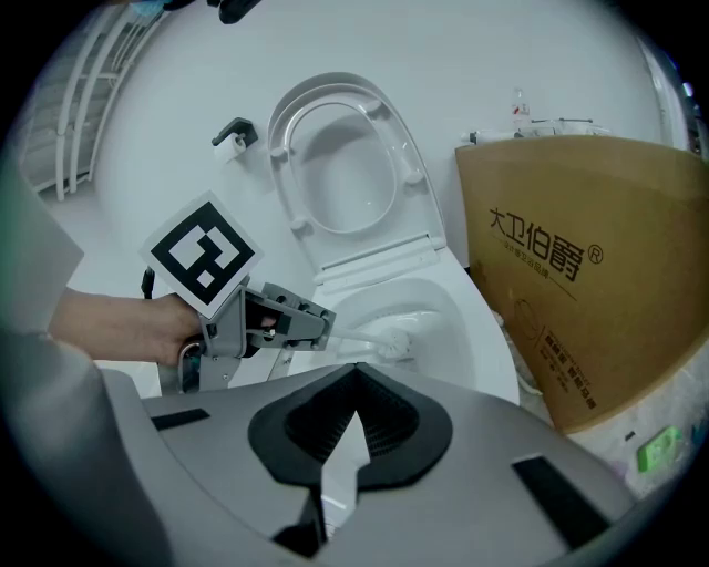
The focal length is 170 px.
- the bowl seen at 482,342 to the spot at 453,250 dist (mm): 702
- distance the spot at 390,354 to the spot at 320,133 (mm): 661
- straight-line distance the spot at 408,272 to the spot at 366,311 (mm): 151
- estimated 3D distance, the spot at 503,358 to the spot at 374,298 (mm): 304
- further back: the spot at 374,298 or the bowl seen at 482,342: spot at 374,298
